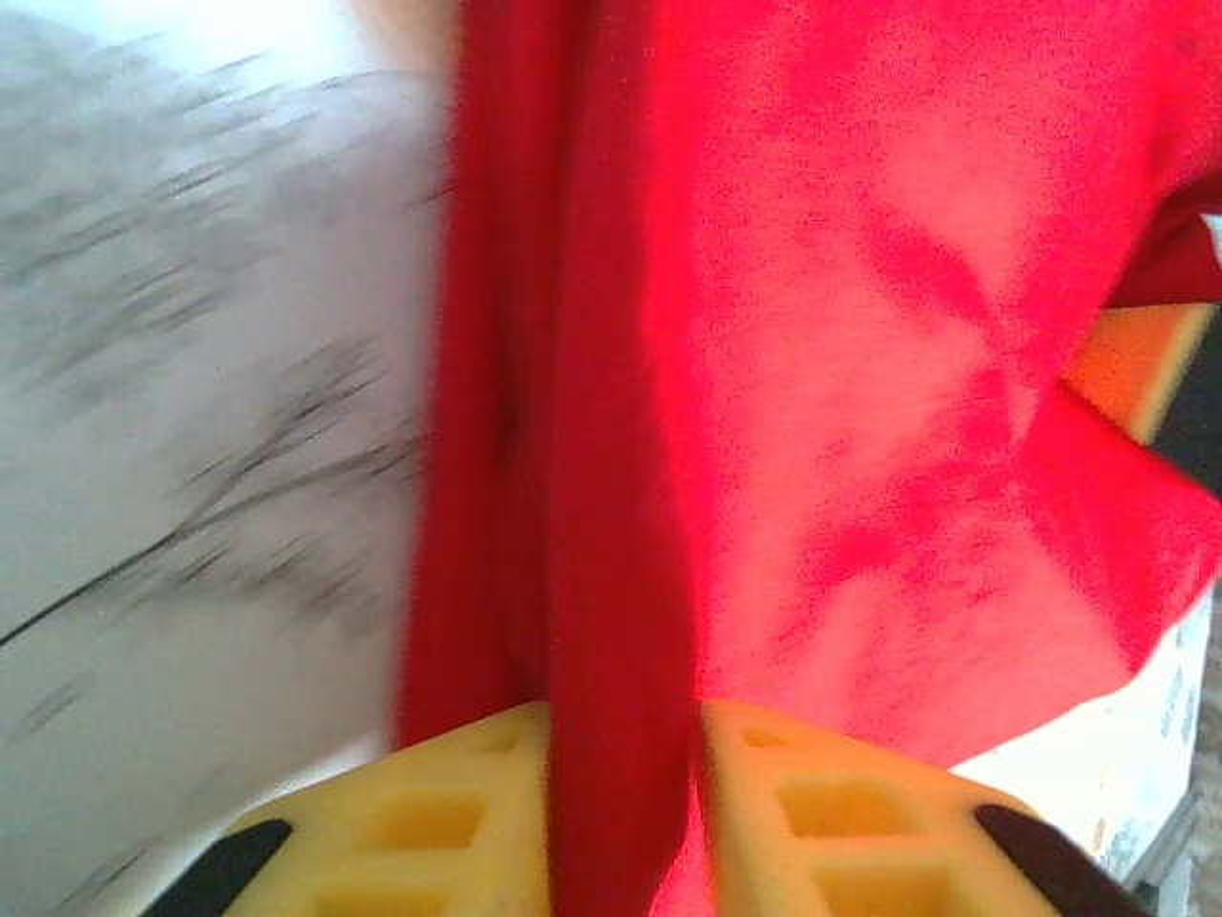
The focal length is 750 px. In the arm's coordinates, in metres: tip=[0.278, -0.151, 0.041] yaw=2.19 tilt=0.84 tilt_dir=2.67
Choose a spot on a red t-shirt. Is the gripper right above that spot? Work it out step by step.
Red t-shirt: at (611, 633)
Going straight down, the gripper lands at: (631, 732)
Gap right in the picture ~ -0.005 m
Gap up in the picture ~ 0.014 m
Picture right, in the arm's axes = (cos(yaw), sin(yaw)) = (cos(2.19), sin(2.19)) = (-0.580, 0.814)
Picture up, in the arm's axes = (-sin(yaw), cos(yaw)) = (-0.814, -0.580)
Move = gap right * picture right + gap up * picture up = -0.005 * (-0.580, 0.814) + 0.014 * (-0.814, -0.580) = (-0.008, -0.012) m
New position = tip + move = (0.278, -0.151) + (-0.008, -0.012) = (0.270, -0.163) m
Distance to move = sqrt((-0.008)**2 + (-0.012)**2) = 0.014 m
Lined up (within 0.02 m)? 0.014 < 0.02, so yes
